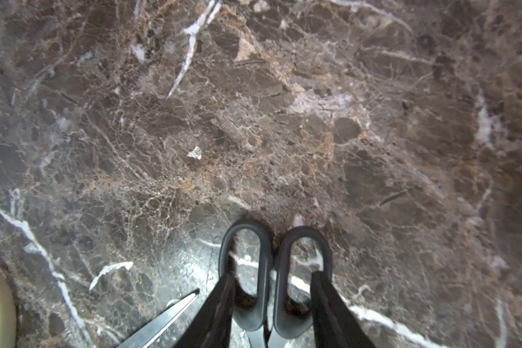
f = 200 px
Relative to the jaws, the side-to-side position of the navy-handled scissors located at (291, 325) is 1 cm right.
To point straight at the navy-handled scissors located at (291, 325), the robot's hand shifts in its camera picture down.
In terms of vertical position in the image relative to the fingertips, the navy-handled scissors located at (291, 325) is further down.
